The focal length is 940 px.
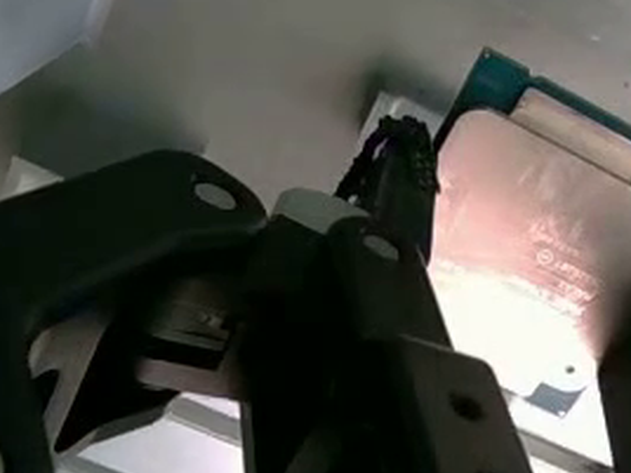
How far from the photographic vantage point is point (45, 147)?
0.856 feet

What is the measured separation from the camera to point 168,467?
312mm

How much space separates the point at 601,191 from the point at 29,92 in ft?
0.539

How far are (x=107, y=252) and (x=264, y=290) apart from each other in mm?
21

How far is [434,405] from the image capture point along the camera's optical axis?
0.281 feet

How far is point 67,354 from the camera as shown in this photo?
9.7 cm

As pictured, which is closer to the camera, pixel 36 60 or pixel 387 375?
pixel 387 375

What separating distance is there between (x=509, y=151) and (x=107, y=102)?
0.450ft

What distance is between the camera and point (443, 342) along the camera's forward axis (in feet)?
0.333

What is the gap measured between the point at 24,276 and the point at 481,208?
7.6cm

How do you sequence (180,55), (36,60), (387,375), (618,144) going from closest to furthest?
(387,375) < (618,144) < (36,60) < (180,55)

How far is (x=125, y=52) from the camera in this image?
0.244 meters

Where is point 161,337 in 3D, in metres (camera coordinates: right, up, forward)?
(-0.017, -0.012, 0.111)

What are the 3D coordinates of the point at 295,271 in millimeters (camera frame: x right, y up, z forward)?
(-2, -4, 114)

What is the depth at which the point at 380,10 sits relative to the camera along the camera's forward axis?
0.227m

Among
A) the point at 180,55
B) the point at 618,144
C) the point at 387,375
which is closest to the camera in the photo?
the point at 387,375

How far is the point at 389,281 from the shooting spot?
0.107 m

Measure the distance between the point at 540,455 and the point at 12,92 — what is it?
184mm

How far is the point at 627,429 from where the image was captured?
0.463ft

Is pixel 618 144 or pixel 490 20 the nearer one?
pixel 618 144

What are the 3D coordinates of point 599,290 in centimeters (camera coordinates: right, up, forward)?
(4.7, -0.9, 14.9)

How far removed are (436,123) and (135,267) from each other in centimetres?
14.0
